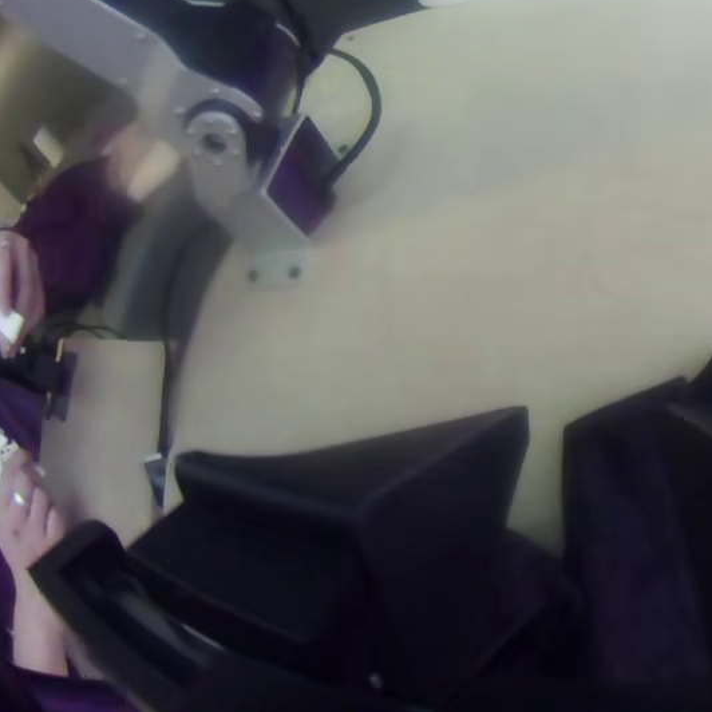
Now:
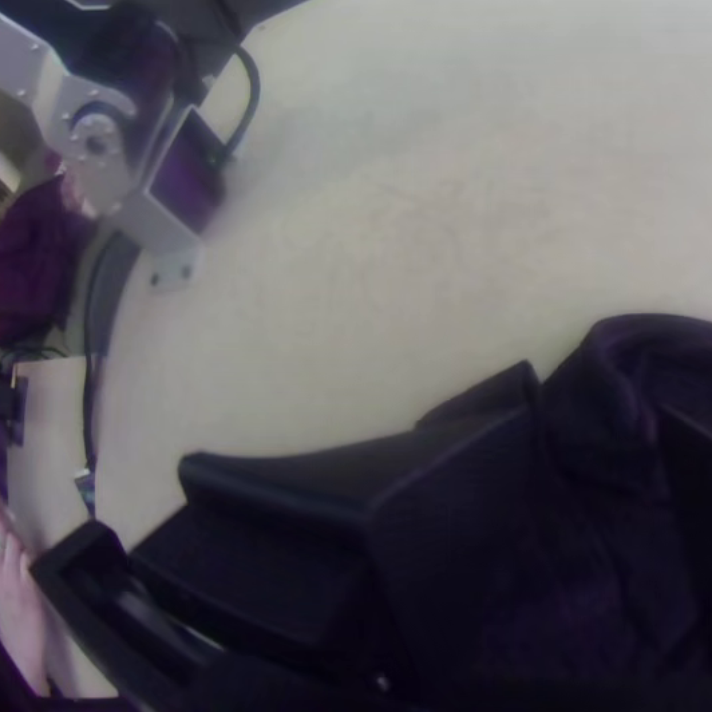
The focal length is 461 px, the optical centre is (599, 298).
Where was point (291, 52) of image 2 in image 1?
[399, 66]
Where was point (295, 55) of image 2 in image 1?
[404, 69]
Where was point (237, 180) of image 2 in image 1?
[350, 187]
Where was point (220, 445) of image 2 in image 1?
[337, 442]
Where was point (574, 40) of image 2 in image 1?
[680, 94]
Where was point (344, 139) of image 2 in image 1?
[467, 165]
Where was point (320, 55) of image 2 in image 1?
[425, 76]
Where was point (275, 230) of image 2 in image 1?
[398, 244]
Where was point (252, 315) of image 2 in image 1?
[377, 322]
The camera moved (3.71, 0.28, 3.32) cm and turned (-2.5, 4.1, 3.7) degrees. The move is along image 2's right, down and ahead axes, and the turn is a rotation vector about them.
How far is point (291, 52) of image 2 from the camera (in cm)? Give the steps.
Same point in image 1: (399, 66)
Lens distortion: too large to triangulate
Estimated depth: about 26.7 cm
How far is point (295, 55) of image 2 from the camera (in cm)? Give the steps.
Same point in image 1: (404, 69)
Lens distortion: too large to triangulate
Estimated depth: about 26.3 cm
